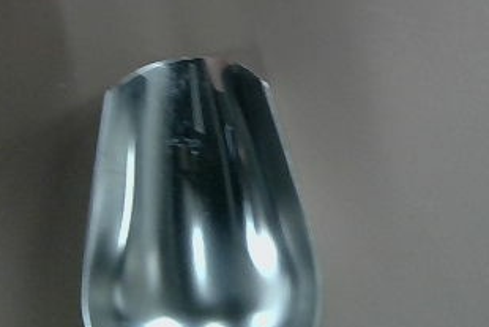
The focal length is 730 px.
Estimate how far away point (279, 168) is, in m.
0.314
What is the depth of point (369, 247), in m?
0.341
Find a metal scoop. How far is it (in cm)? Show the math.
Position in the image: (199, 278)
Opposite edges: (84, 261), (313, 261)
Span in the image = 313 - 84 = 229 px
Actual span ~ 9.5 cm
Distance from the camera = focal length * actual span / span in the image = 730 * 9.5 / 229 = 30.3 cm
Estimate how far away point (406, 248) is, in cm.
34.2
